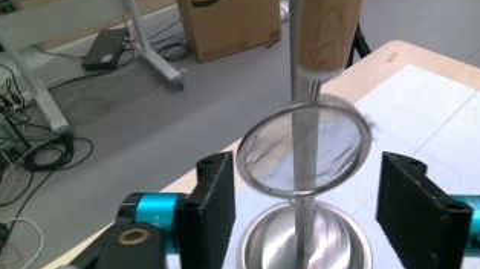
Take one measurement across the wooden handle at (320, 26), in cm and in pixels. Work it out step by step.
True span ≈ 2.9 cm
Endpoints: (299, 26), (355, 27)
Span in pixels = √((355 − 299)² + (27 − 26)²) = 56 px
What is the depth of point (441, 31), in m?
1.993
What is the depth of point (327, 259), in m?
0.355
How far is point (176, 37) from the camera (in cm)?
203.2
